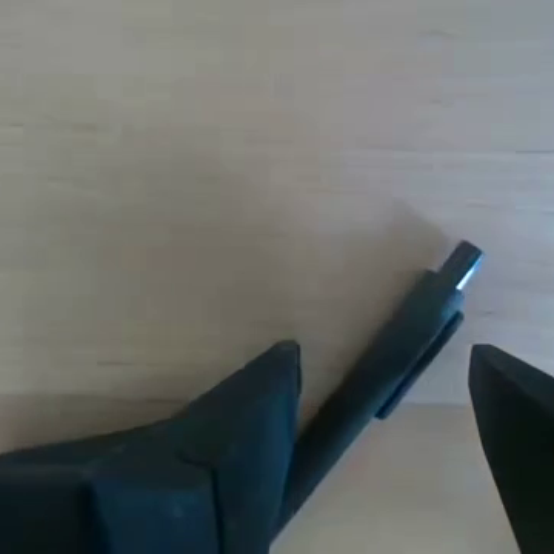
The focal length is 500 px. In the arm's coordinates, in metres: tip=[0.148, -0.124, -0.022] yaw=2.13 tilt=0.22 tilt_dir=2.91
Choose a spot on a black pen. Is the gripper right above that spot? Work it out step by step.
Black pen: pixel (413, 347)
Going straight down, the gripper lands at: (392, 362)
Error right in the image ≈ 0.001 m
Error up in the image ≈ 0.009 m
Image right, in the arm's axes = (cos(yaw), sin(yaw)) = (cos(2.13), sin(2.13)) = (-0.531, 0.848)
Image up, in the arm's axes = (-sin(yaw), cos(yaw)) = (-0.848, -0.531)
Move = error right · image right + error up · image up = 0.001 · (-0.531, 0.848) + 0.009 · (-0.848, -0.531) = (-0.008, -0.004) m
New position = tip + move = (0.148, -0.124) + (-0.008, -0.004) = (0.140, -0.128) m
Length of the move = √((-0.008)² + (-0.004)²) = 0.009 m
Lined up (within 0.02 m)? 0.009 < 0.02, so yes
